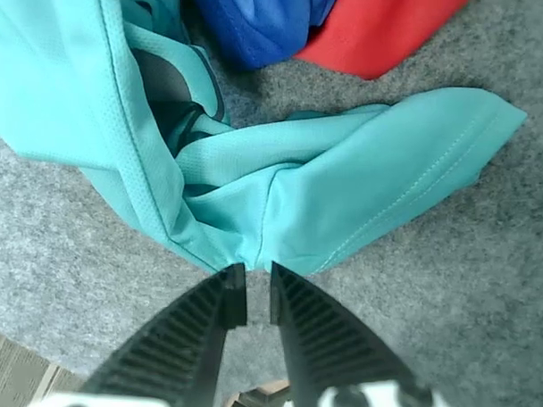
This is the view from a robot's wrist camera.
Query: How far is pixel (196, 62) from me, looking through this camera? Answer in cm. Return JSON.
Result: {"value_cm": 15}
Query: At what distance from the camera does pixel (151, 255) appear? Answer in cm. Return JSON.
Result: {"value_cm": 22}
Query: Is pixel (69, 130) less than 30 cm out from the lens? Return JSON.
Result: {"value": true}
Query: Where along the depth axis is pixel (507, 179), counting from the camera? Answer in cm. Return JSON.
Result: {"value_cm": 20}
